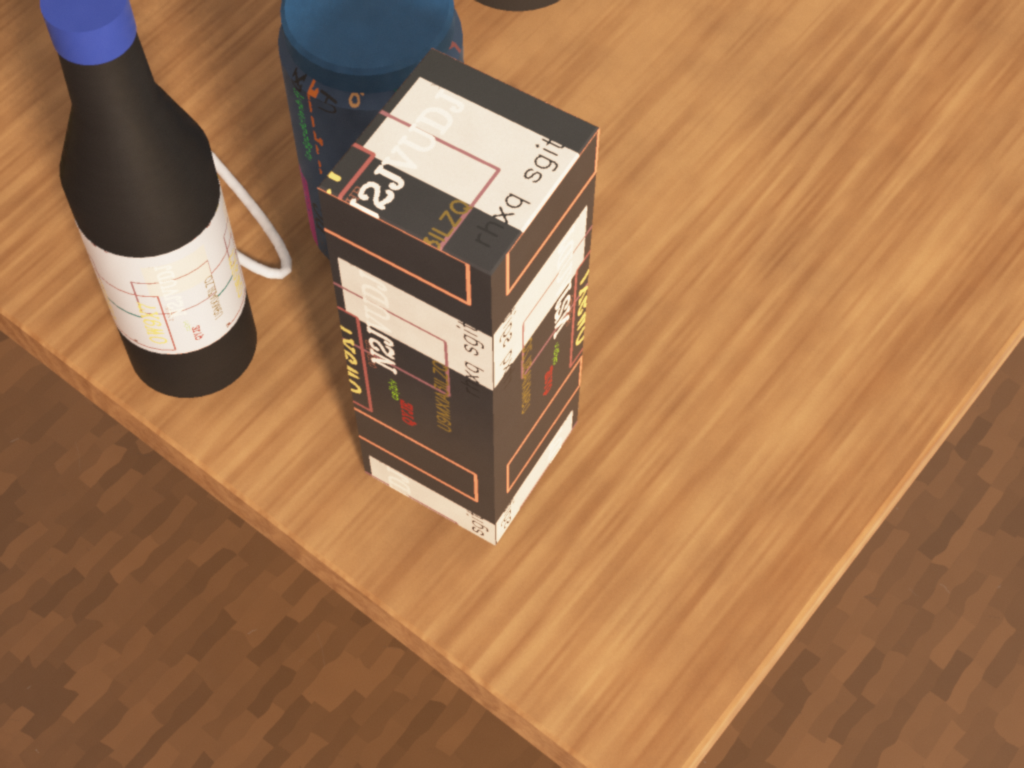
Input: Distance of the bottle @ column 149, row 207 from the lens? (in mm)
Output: Approx. 641 mm
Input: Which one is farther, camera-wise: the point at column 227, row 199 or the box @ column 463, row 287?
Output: The point at column 227, row 199
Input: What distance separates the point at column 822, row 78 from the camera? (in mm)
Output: Approx. 858 mm
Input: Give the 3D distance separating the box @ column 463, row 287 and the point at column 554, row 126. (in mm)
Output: Approx. 65 mm
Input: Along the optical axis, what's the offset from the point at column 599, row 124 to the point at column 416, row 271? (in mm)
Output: Approx. -276 mm
